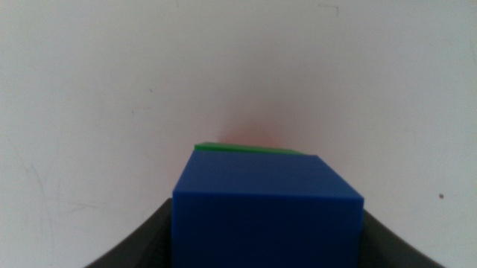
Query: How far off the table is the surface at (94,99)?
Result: around 0.000 m
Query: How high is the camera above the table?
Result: around 0.240 m
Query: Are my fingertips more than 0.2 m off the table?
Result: no
